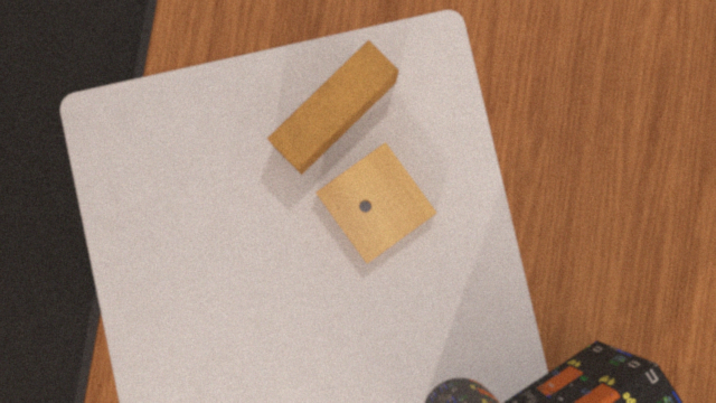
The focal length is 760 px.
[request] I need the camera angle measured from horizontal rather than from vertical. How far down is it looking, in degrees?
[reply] 86 deg.
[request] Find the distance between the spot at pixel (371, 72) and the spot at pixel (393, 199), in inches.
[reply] 4.3 inches.
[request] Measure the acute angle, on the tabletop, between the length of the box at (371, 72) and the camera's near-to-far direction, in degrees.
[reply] 45 deg.
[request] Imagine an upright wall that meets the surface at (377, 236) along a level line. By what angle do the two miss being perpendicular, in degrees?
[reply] 0 deg.
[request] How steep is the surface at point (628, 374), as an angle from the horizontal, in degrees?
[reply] 90 deg.
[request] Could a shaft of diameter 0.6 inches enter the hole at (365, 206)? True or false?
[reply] False.
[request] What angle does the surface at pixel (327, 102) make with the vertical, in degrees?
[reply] 90 deg.
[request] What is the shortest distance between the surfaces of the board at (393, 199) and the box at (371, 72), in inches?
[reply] 0.8 inches.
